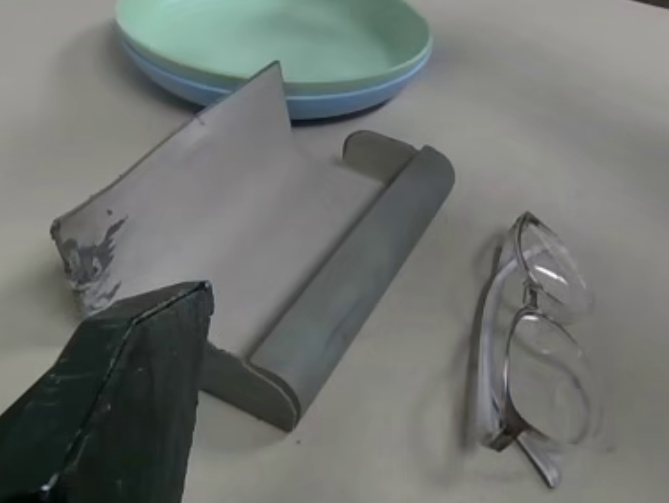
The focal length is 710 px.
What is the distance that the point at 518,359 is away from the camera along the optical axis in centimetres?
26.4

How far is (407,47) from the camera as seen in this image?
438mm

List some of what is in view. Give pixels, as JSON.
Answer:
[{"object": "light blue plate", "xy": [218, 86]}]

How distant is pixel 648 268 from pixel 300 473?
0.610ft

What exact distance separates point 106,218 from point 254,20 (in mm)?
258

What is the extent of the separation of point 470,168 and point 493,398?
145 millimetres

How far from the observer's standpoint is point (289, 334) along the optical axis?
0.24 metres

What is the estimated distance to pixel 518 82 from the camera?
0.44 m

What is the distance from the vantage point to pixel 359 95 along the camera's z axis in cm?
37.3

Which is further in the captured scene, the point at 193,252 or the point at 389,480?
the point at 193,252

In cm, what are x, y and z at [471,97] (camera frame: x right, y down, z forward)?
(8.2, -9.2, 41.4)

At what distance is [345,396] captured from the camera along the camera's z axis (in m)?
0.24

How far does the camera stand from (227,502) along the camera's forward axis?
0.697 feet

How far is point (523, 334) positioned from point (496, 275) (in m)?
0.03

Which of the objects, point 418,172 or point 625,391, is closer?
point 625,391

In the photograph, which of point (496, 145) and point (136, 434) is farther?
point (496, 145)

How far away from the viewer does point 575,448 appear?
237 mm

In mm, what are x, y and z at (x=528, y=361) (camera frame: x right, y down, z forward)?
(74, 42, 264)
